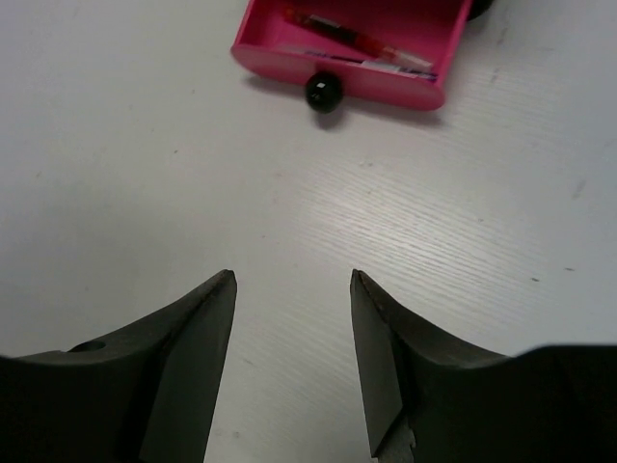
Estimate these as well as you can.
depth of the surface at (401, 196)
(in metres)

About 0.282 m

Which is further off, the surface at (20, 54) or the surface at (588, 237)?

The surface at (20, 54)

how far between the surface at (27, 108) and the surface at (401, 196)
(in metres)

About 0.423 m

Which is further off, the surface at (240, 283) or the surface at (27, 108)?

The surface at (27, 108)

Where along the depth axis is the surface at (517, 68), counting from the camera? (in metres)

About 0.281 m

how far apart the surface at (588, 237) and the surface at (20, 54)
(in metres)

About 0.600 m

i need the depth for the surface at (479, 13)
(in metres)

About 0.283 m

